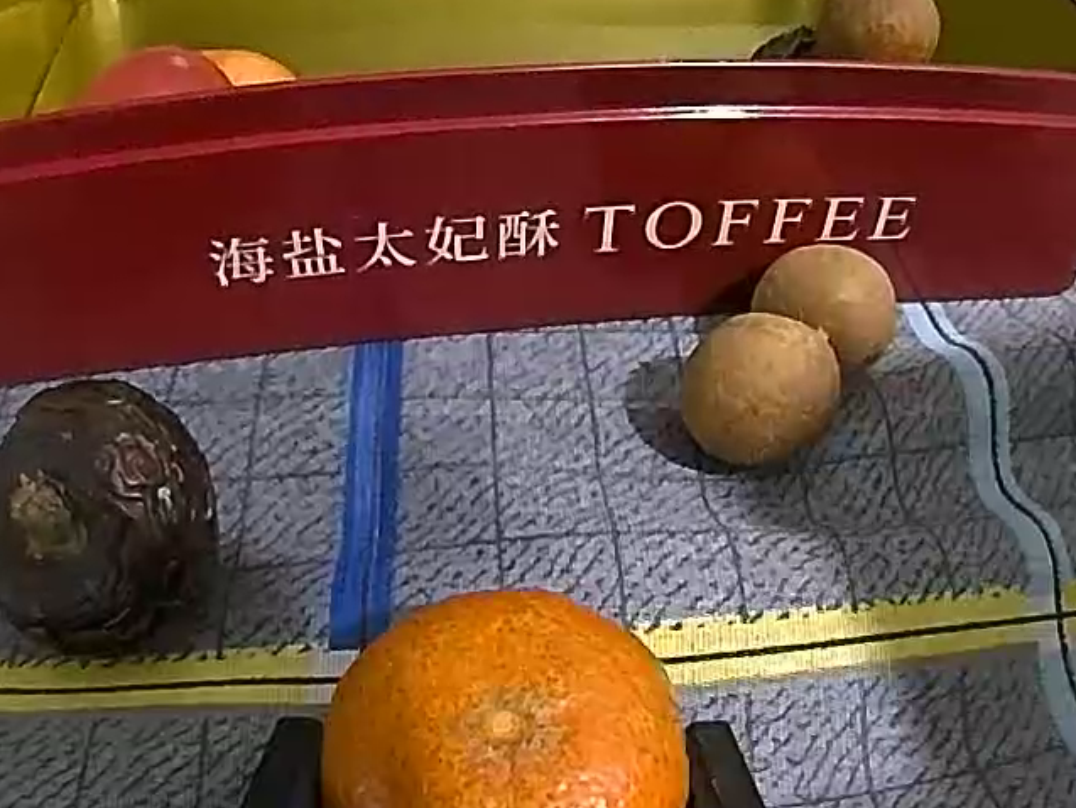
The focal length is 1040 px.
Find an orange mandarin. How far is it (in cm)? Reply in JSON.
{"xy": [504, 773], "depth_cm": 9.8}
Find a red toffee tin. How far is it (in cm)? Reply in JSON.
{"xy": [495, 164], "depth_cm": 15.6}
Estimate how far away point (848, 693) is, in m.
0.137
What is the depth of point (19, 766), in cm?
12.8
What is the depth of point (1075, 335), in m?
0.186
